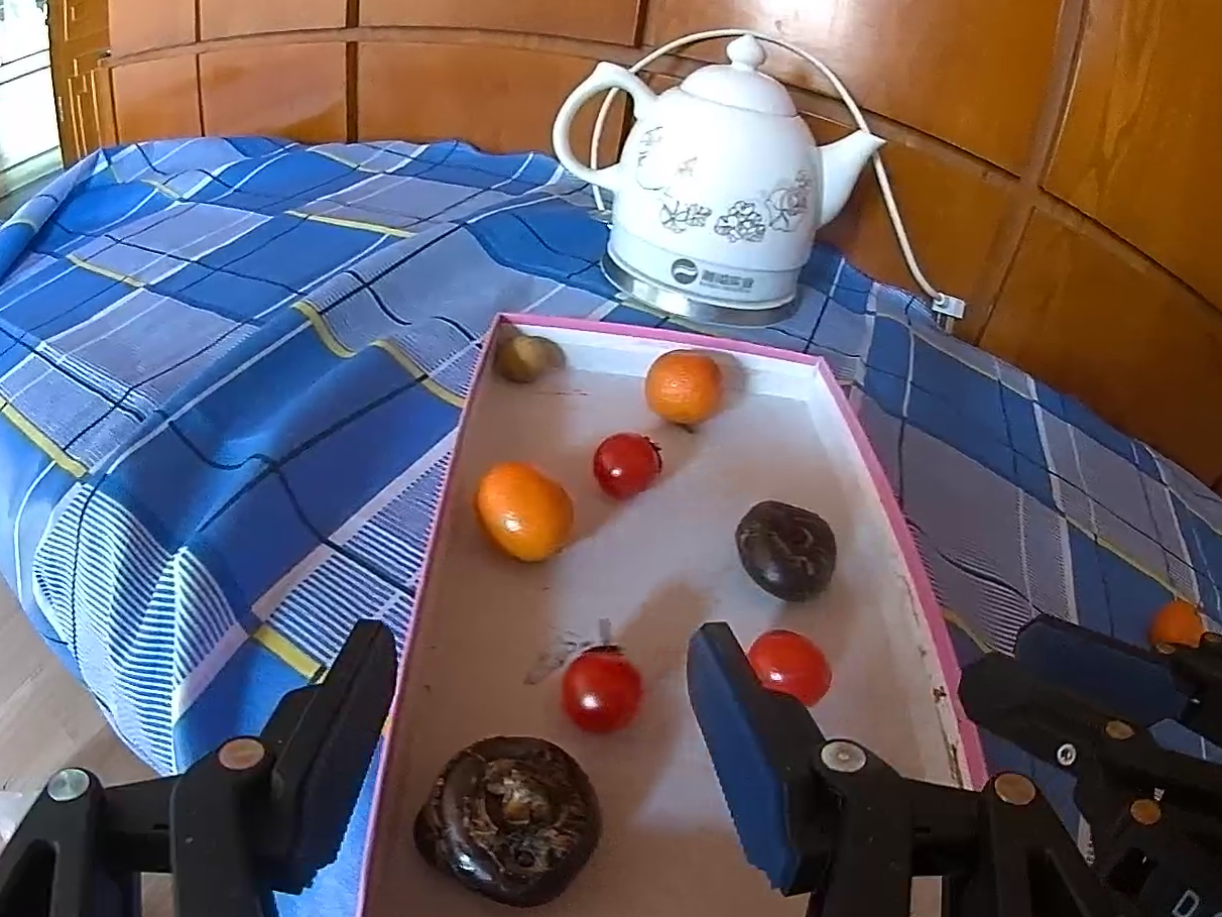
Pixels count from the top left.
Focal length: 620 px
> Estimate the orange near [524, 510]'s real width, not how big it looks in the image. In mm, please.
approximately 38 mm
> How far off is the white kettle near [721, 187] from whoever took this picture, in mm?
approximately 350 mm
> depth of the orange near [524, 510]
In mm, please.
approximately 223 mm
